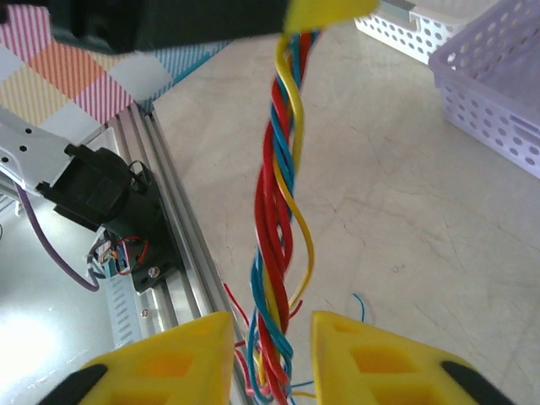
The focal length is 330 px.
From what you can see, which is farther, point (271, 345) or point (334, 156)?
point (334, 156)

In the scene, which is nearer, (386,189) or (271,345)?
(271,345)

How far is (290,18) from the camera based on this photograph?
78 millimetres

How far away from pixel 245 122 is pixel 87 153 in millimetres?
223

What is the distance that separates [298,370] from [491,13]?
0.363 m

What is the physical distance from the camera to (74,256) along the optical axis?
1.677ft

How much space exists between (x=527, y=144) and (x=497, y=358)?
0.169 metres

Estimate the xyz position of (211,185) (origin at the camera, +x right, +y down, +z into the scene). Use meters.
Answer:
(-0.075, -0.025, 0.458)

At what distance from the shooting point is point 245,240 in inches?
15.31

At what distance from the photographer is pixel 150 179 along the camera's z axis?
50.3 centimetres

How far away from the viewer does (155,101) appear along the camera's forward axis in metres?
0.628

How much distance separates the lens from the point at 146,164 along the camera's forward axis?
21.44 inches

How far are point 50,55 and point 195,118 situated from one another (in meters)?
0.269

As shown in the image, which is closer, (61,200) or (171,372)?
(171,372)

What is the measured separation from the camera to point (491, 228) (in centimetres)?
28.6

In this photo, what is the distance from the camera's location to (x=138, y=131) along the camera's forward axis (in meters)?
0.605

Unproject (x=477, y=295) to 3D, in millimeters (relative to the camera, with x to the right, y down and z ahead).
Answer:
(172, 75, 267)

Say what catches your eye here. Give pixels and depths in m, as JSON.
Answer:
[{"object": "silver metal rail", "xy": [186, 254], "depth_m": 0.413}]
